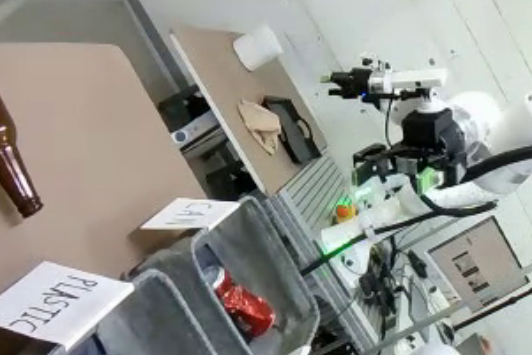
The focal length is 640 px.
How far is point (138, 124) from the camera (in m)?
0.947
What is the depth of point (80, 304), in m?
0.508
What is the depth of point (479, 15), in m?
3.122
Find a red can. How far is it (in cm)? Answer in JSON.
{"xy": [250, 309], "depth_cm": 89.9}
